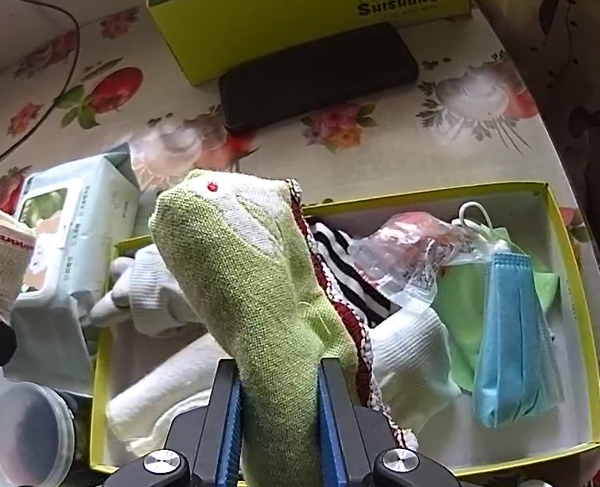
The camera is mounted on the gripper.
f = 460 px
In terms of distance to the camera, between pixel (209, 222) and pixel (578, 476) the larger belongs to pixel (578, 476).
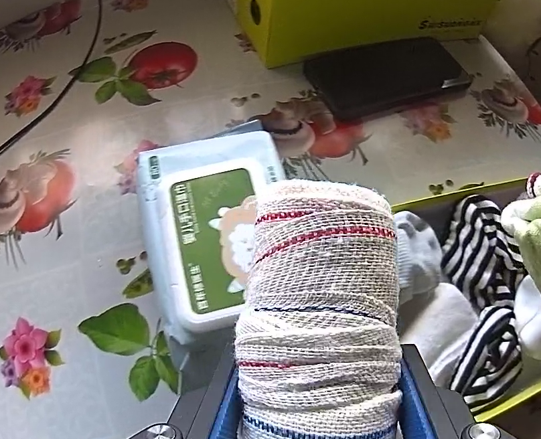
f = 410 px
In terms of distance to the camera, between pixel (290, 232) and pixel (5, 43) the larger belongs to pixel (5, 43).
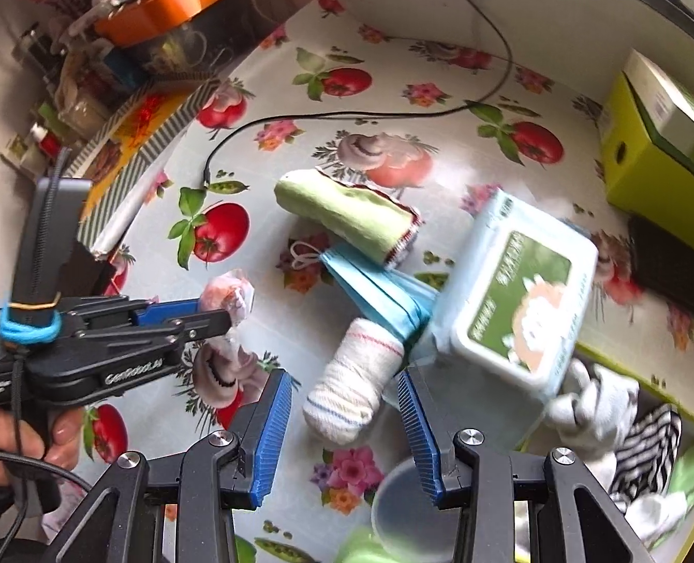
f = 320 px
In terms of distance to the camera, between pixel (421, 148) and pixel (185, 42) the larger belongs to pixel (185, 42).
